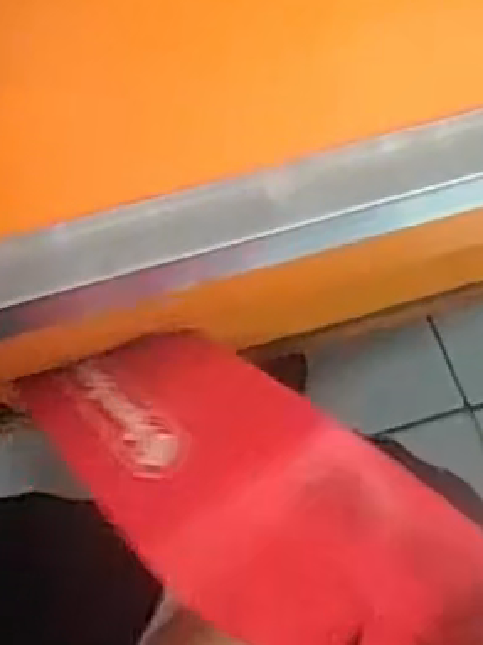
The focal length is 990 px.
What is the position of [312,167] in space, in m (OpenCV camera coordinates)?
(0.021, -0.046, 0.287)

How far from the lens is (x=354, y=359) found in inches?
45.56

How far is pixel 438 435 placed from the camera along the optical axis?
1136mm

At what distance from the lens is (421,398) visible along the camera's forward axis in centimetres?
114.0

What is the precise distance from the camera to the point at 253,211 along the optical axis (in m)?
0.286

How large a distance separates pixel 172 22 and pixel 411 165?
6.20 inches

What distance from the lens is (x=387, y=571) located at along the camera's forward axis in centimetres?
27.9

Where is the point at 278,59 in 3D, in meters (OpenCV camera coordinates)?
(0.016, -0.111, 0.405)

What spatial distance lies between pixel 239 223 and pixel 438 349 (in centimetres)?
88.3

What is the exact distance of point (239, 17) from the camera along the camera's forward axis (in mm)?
402

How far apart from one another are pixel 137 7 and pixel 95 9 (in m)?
0.018

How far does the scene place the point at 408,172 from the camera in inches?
11.50

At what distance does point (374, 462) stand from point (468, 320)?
88.1 centimetres

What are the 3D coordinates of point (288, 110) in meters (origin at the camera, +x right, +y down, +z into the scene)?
(0.020, -0.090, 0.410)

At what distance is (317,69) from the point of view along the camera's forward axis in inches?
15.85

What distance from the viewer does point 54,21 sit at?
1.295 ft
